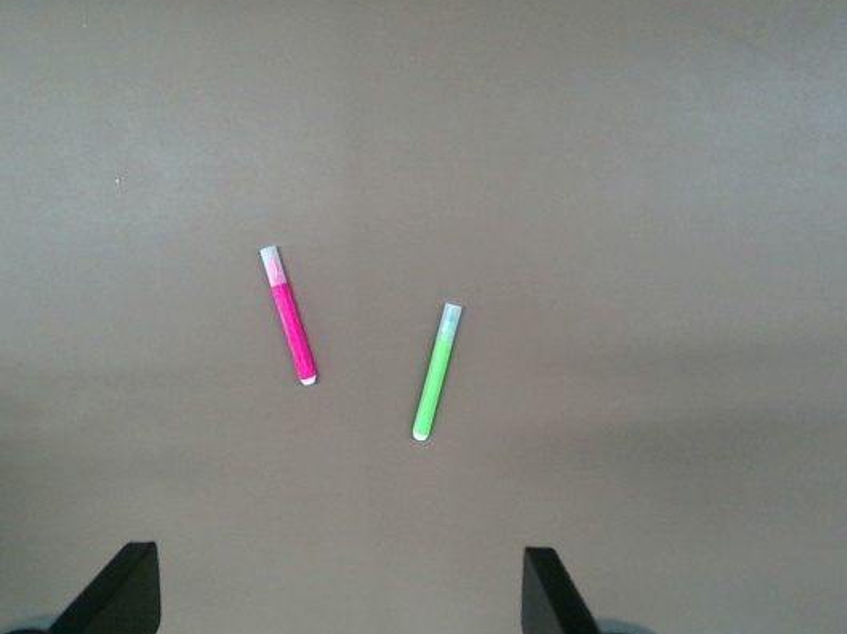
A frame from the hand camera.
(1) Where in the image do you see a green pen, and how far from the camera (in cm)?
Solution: column 434, row 373, 57 centimetres
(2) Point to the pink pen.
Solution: column 289, row 316
